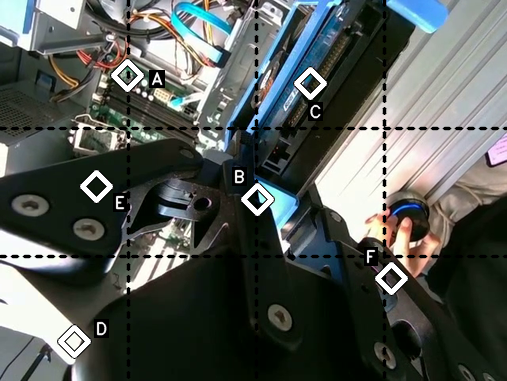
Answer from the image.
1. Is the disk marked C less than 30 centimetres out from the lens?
Yep.
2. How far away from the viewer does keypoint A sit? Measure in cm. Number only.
41.2
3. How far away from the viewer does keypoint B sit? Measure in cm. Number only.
10.3
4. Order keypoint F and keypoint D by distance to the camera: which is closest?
keypoint D
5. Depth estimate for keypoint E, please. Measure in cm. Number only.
7.8
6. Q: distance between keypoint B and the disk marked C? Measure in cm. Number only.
5.0
